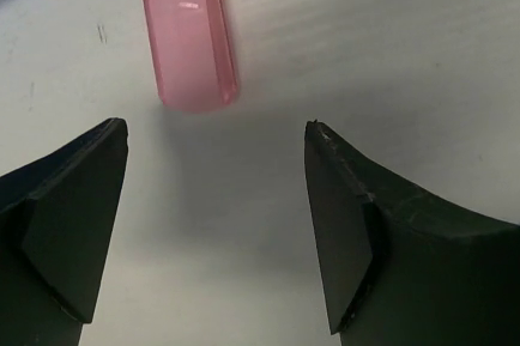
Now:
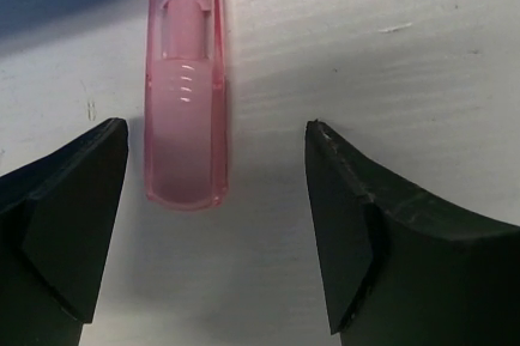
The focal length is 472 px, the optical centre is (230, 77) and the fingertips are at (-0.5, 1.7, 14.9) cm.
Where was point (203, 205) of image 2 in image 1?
[215, 106]
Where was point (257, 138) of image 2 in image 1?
[260, 37]
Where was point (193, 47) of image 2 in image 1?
out of view
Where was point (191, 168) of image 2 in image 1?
[198, 72]
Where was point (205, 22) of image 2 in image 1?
out of view
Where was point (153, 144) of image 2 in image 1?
[159, 53]
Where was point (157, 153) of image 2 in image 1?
[164, 63]
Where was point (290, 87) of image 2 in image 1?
out of view
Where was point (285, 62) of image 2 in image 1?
out of view
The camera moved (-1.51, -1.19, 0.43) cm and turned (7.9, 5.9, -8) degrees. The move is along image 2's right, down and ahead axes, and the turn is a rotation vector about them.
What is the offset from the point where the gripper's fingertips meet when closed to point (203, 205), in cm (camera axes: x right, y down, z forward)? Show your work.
Match in image 1: (215, 106)
Lens distortion: small
Without the rotation = (215, 106) rotated by (-7.9, -5.9, 8) degrees = (157, 167)
Disparity in x = 157 - 203 = -46 px
Pixels from centre = 157 - 230 = -73 px
Depth = (focal length × move right - pixels from centre × move ahead) / disparity = (472 × (-1.51) - (-73) × 0.43) / (-46) = (-712.72 - (-31.39)) / (-46) = -681.33 / (-46) = 14.8 cm
Right of the camera = (x - centre x) × depth / focal length = (203 - 230) × 14.8 / 472 = -0.8 cm
Down from the camera = (y - centre y) × depth / focal length = (205 - 77) × 14.8 / 472 = 4.0 cm
From the fingertips = (right, down, depth) - fingertips = (-0.8, 4.0, 14.8) - (-0.5, 1.7, 14.9) = (-0.3, 2.3, -0.1) cm
Would closing now pinch that exact spot? maybe
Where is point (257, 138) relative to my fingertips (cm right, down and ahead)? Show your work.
Match in image 1: (260, 37)
Lens distortion: small
Without the rotation = (260, 37) rotated by (-7.9, -5.9, 8) degrees = (212, 103)
Disparity in x = 212 - 257 = -45 px
Pixels from centre = 212 - 230 = -18 px
Depth = (focal length × move right - pixels from centre × move ahead) / disparity = (472 × (-1.51) - (-18) × 0.43) / (-45) = (-712.72 - (-7.74)) / (-45) = -704.98 / (-45) = 15.7 cm
Right of the camera = (x - centre x) × depth / focal length = (257 - 230) × 15.7 / 472 = 0.9 cm
Down from the camera = (y - centre y) × depth / focal length = (138 - 77) × 15.7 / 472 = 2.0 cm
From the fingertips = (right, down, depth) - fingertips = (0.9, 2.0, 15.7) - (-0.5, 1.7, 14.9) = (1.4, 0.3, 0.8) cm
Would closing now pinch that exact spot? yes
